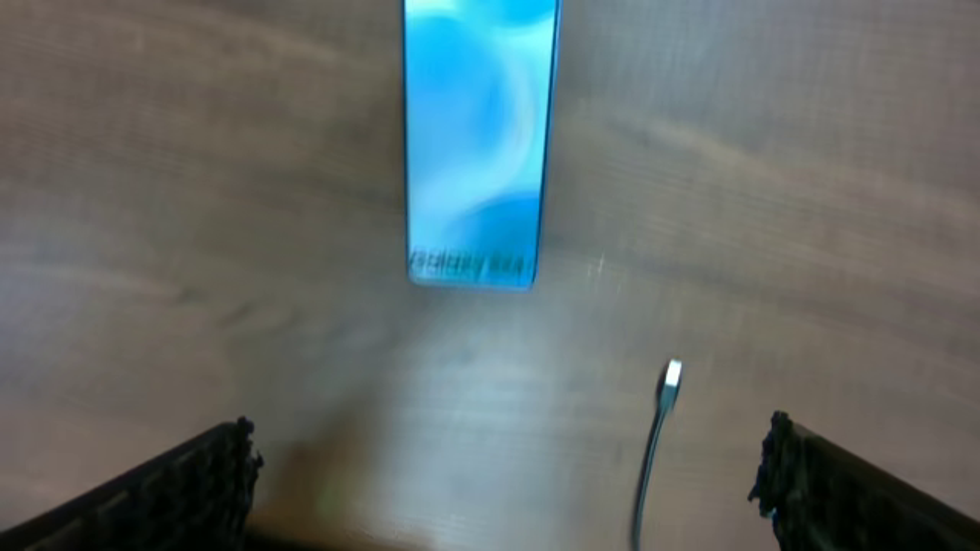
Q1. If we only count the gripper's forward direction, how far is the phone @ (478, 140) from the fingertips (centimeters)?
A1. 19

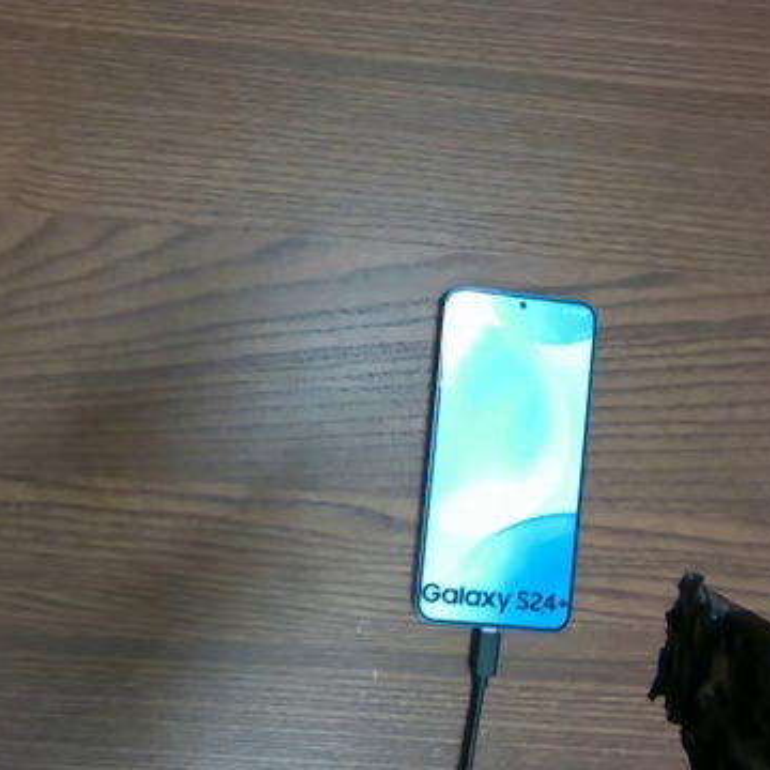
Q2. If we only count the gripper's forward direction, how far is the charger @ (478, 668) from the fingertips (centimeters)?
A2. 16

